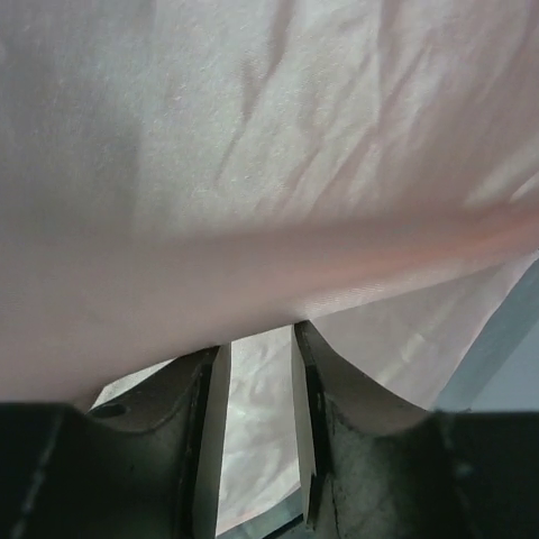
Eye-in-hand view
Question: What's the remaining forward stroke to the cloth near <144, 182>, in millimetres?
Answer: 11 mm.

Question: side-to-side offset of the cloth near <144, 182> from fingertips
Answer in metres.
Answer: 0.030 m to the left.

